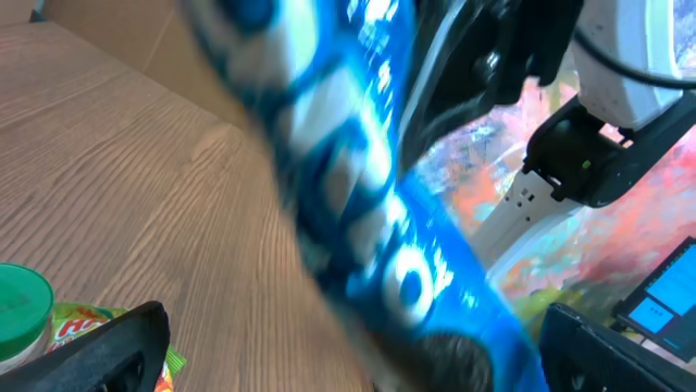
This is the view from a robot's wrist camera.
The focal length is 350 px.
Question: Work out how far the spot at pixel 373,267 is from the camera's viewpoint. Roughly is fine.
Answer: approximately 7 centimeters

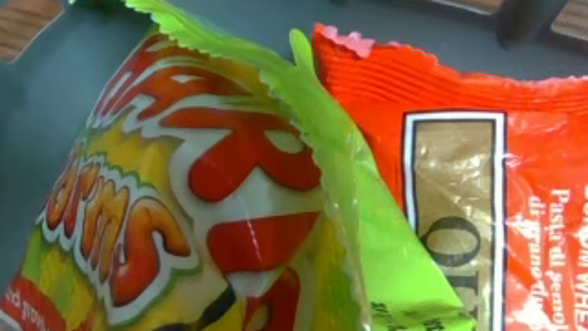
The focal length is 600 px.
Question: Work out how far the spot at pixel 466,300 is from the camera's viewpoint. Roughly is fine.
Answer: approximately 9 centimeters

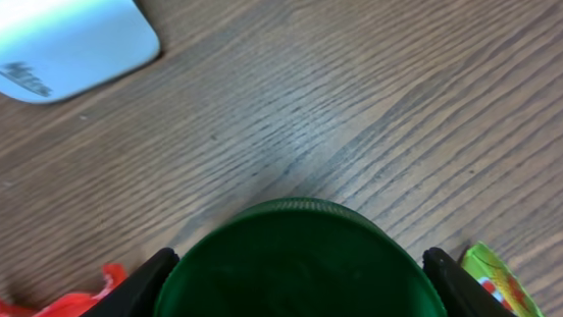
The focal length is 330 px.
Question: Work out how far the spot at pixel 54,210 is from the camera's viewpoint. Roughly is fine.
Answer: approximately 21 centimeters

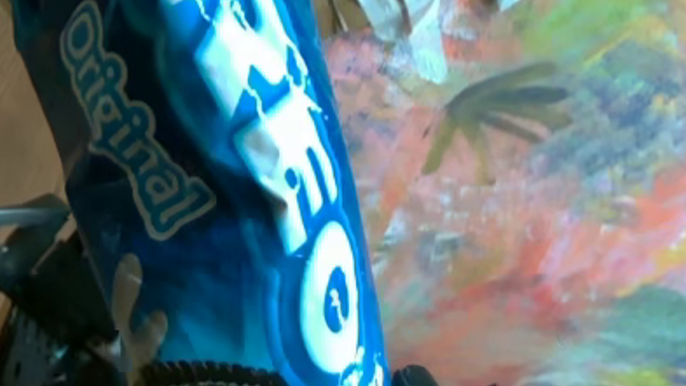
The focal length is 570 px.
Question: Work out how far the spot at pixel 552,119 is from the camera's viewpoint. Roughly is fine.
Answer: approximately 111 centimeters

